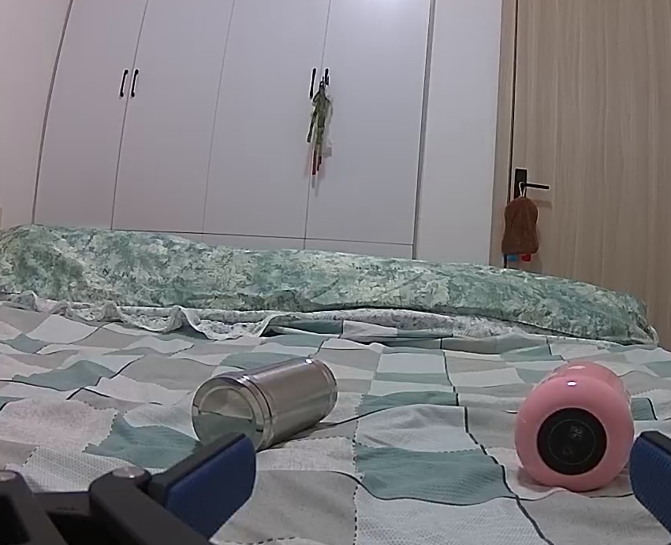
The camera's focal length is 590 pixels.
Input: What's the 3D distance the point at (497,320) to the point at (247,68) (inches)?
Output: 68.6
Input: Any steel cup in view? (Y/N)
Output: Y
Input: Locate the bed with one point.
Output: (416,521)
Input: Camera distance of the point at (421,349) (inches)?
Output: 39.0
